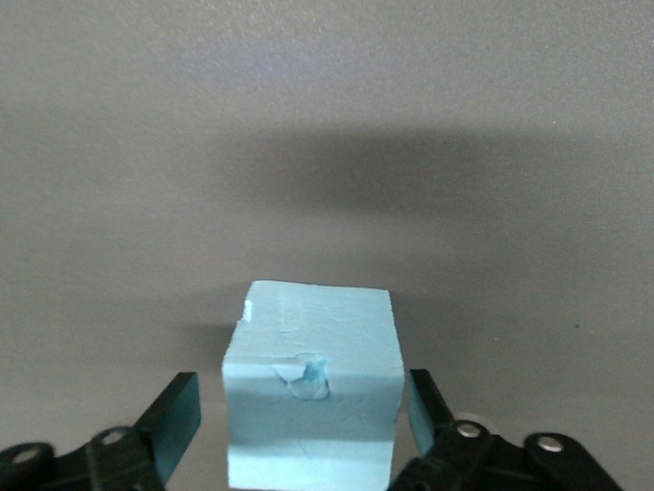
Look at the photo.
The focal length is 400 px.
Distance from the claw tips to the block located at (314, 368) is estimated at 0.049 meters.
